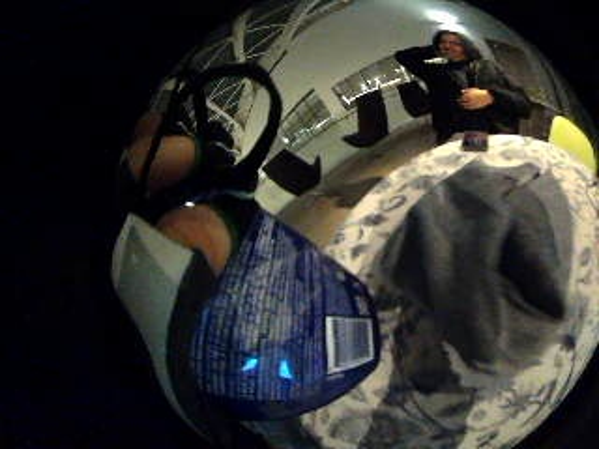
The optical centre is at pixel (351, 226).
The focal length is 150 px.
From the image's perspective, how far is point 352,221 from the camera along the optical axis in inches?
13.37

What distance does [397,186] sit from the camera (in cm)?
31.3

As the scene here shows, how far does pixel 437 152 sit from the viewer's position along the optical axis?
1.001 ft

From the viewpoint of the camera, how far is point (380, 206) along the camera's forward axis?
0.307m
